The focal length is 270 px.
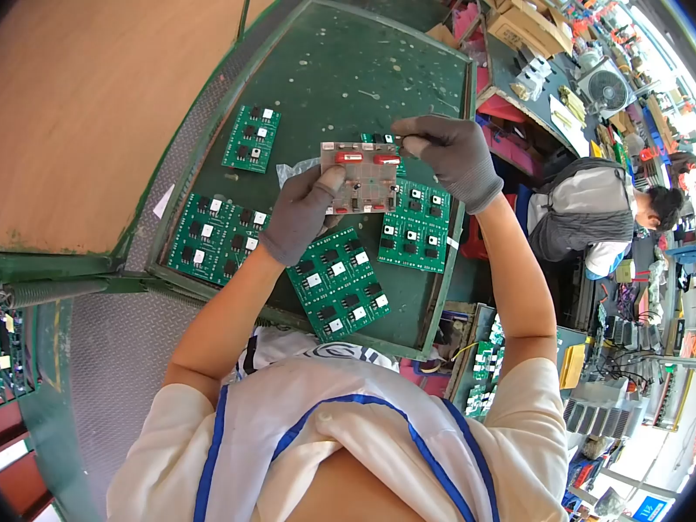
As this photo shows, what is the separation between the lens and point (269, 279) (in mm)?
304

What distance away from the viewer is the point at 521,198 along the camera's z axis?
3.559 ft

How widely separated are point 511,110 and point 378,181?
4.825 feet

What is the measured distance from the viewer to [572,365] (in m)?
0.76

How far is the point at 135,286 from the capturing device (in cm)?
36.9

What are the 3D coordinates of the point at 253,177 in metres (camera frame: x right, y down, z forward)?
(-0.167, -0.148, 0.444)

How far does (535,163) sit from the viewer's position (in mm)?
1239

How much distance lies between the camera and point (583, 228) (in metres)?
0.74

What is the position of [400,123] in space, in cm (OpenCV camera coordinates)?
(5.8, -14.8, 26.1)

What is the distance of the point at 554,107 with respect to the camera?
97.1 cm

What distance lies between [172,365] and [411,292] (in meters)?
0.41

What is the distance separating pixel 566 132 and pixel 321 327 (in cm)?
145.8

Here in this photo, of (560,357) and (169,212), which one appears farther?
(560,357)

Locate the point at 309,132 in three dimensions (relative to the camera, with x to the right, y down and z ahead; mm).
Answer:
(-73, -250, 479)

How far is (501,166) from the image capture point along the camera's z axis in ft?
4.29

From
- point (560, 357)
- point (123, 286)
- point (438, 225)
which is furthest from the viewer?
point (560, 357)

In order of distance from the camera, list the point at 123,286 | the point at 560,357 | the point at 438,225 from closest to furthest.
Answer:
1. the point at 123,286
2. the point at 438,225
3. the point at 560,357

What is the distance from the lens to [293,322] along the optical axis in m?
0.43

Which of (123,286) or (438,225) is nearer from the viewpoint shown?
(123,286)

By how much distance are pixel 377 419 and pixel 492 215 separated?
23.0cm

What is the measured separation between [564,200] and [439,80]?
736mm

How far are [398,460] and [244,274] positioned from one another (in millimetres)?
242
